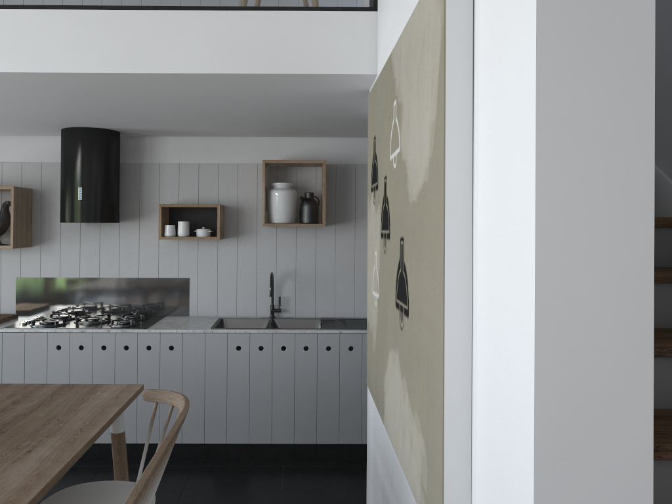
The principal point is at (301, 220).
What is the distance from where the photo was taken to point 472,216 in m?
1.16

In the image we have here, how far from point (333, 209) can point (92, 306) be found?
202cm

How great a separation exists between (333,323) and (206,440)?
1182 mm

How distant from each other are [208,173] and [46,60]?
6.49ft

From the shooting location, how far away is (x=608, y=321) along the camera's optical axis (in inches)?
33.5

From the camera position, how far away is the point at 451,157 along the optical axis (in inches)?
45.5

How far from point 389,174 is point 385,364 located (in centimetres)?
63

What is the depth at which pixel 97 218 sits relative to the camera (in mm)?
4128

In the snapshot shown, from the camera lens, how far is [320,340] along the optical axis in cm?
394

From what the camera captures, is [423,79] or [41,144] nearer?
[423,79]

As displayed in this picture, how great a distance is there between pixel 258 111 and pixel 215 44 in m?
0.89

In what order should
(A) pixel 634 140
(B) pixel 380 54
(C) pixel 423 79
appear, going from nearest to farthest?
(A) pixel 634 140, (C) pixel 423 79, (B) pixel 380 54

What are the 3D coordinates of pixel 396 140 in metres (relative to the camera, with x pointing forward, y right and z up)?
(1.73, 0.28, 0.24)

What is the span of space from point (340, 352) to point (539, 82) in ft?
10.8

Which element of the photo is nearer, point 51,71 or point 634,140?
point 634,140

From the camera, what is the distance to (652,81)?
853mm

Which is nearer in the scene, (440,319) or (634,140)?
(634,140)

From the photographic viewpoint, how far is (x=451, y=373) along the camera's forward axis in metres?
1.15

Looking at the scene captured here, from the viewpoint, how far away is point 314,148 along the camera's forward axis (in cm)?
453

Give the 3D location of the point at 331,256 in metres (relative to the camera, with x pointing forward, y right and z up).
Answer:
(4.52, 0.22, -0.28)

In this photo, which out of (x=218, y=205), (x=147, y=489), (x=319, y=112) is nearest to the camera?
(x=147, y=489)

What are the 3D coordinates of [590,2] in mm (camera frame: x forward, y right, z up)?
(852, 423, 320)

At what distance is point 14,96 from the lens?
3.11 m
